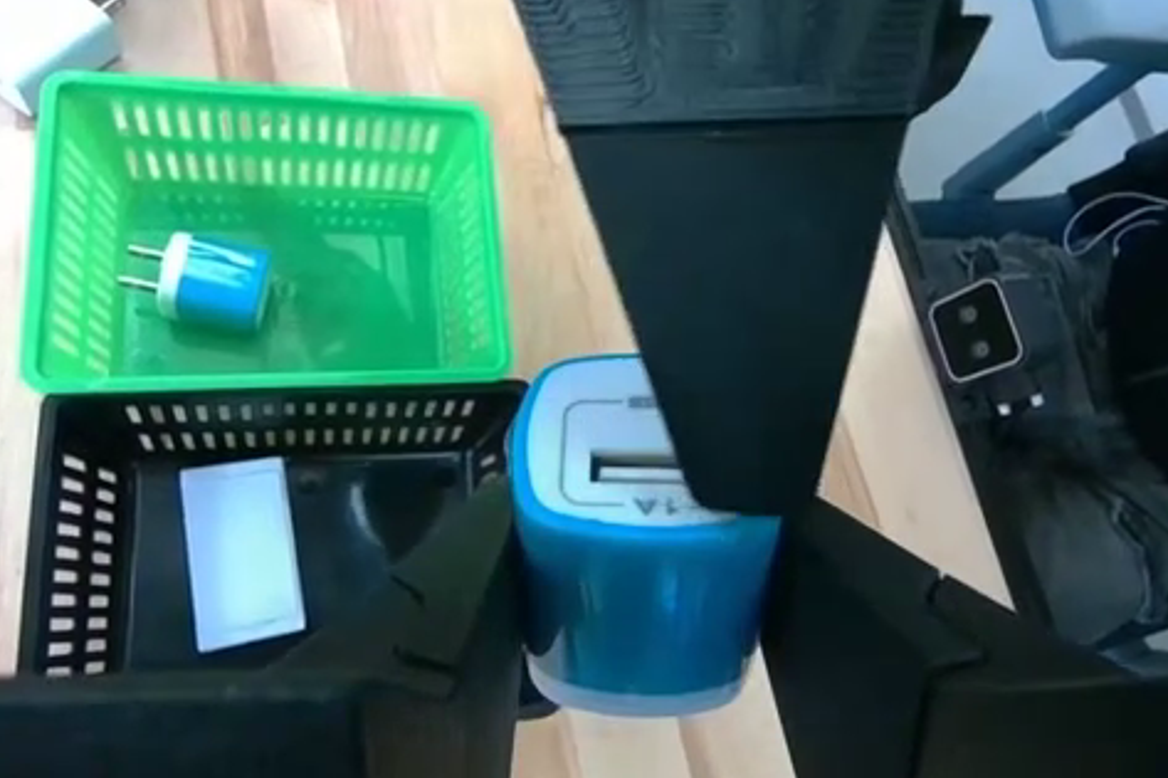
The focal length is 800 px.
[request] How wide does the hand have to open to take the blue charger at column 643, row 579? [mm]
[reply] About 26 millimeters.
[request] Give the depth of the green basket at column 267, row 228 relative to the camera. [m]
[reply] The green basket at column 267, row 228 sits about 0.334 meters away.
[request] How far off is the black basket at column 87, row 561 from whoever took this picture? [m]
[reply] 0.255 meters or so.
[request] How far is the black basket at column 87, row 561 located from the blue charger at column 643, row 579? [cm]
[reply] Just about 24.2 centimeters.
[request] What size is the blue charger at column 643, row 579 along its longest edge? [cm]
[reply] About 4.1 centimeters.
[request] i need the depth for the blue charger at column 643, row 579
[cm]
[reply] Roughly 8.0 centimeters.
